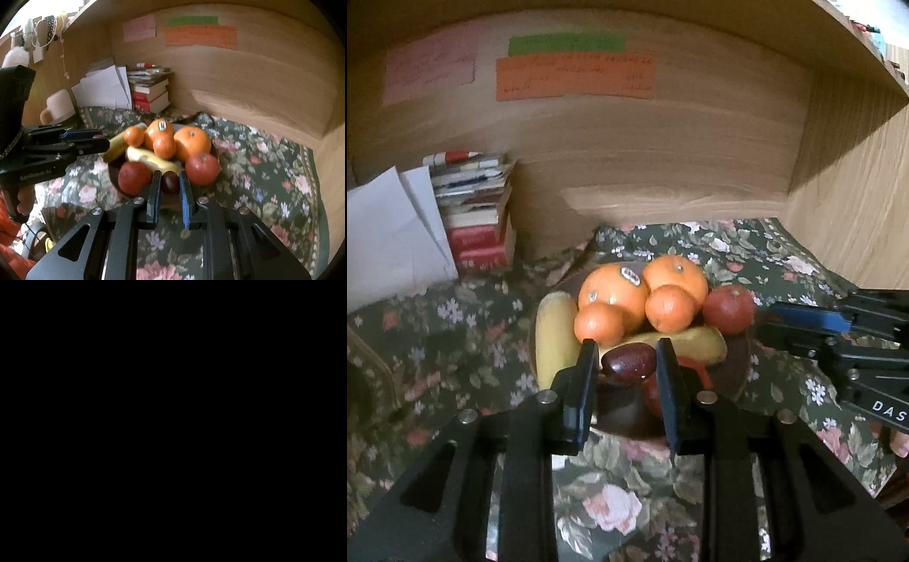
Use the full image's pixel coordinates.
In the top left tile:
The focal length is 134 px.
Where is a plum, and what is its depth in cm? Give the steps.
Position in the image: (170, 182)
Edges: (170, 171), (170, 194)
Apparent size = 194 - 171 = 23 px
Physical size ~ 2.1 cm
Depth = focal length * physical size / apparent size = 134 * 2.1 / 23 = 12.2 cm
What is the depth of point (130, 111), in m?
0.342
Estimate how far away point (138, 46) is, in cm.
36.0
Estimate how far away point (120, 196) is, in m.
0.189
